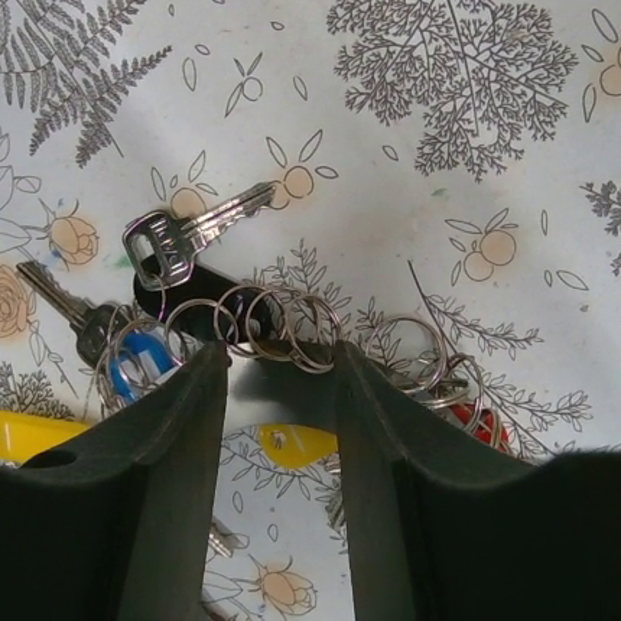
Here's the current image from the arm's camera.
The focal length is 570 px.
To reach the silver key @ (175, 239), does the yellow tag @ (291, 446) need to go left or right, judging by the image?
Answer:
left
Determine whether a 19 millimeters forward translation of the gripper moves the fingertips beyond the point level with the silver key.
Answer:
no
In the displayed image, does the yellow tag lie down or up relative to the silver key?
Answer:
down
